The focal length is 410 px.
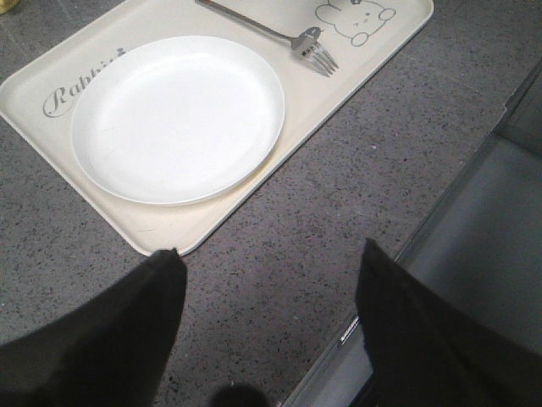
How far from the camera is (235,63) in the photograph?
15.51 inches

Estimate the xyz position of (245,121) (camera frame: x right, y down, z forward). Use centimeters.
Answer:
(-2.3, -5.6, 36.7)

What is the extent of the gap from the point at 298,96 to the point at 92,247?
0.709ft

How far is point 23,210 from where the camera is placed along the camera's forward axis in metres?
0.341

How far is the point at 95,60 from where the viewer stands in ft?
1.382

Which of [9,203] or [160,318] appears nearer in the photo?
[160,318]

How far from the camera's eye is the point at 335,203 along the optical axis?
0.327 m

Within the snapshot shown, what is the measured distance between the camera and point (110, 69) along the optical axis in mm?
387

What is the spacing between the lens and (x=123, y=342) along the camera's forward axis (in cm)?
8.2

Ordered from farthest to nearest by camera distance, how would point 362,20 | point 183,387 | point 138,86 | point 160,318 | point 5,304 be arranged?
point 362,20
point 138,86
point 5,304
point 183,387
point 160,318

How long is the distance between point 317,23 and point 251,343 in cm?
31.7

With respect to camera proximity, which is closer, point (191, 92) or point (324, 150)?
point (324, 150)

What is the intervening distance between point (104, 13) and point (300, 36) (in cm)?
22.4

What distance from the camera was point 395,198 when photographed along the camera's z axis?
32.6 centimetres

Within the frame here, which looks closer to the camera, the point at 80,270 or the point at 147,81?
the point at 80,270

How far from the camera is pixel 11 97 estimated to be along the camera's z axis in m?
0.399

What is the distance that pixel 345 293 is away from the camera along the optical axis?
0.956 feet

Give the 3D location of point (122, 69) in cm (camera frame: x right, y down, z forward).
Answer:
(-14.0, -10.8, 39.2)

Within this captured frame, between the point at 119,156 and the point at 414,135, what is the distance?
0.252 meters

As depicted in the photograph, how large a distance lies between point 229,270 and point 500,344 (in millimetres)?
245

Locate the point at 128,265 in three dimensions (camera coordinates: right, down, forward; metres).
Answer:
(-0.107, 0.060, 0.311)

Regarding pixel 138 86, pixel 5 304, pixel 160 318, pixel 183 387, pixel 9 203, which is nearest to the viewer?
pixel 160 318

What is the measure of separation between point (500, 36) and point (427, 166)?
17.5cm
